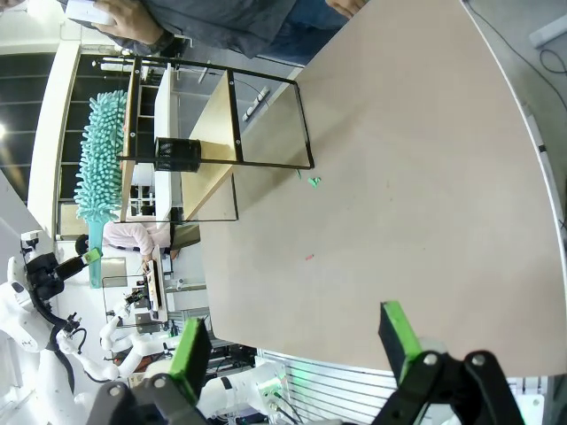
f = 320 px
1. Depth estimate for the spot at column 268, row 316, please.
In this image, the depth of the spot at column 268, row 316 is roughly 31.1 inches.
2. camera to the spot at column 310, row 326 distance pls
The z-distance from the camera to the spot at column 310, row 326 is 24.9 inches.
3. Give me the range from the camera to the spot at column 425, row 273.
The spot at column 425, row 273 sits 15.7 inches from the camera.
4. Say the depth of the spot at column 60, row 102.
Looking through the camera, the spot at column 60, row 102 is about 211.0 inches away.
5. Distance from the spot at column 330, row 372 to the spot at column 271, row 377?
The 3D distance between the spot at column 271, row 377 and the spot at column 330, row 372 comes to 11.8 inches.
